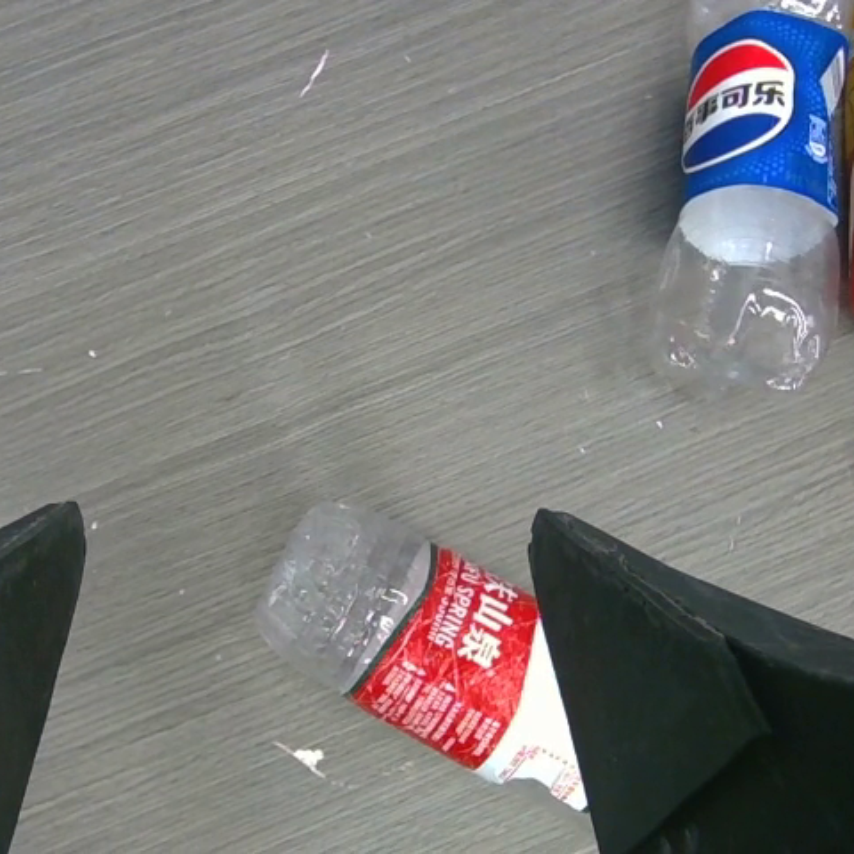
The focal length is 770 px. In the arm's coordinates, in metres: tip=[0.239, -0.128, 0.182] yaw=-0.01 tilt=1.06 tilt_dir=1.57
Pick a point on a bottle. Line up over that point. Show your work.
Bottle: pixel (404, 627)
Spot straight below the gripper: (314, 547)
Offset right in the picture ≈ 0.029 m
Offset up in the picture ≈ -0.026 m
Picture right, in the arm's axes = (cos(yaw), sin(yaw)) = (cos(-0.01), sin(-0.01)) = (1.000, -0.010)
Picture up, in the arm's axes = (-sin(yaw), cos(yaw)) = (0.010, 1.000)
Move = offset right * picture right + offset up * picture up = 0.029 * (1.000, -0.010) + (-0.026) * (0.010, 1.000) = (0.029, -0.026) m
New position = tip + move = (0.239, -0.128) + (0.029, -0.026) = (0.268, -0.154) m
Length of the move = sqrt(0.029^2 + (-0.026)^2) = 0.039 m
Lined up before moving (within 0.02 m)? 0.039 >= 0.02, so no
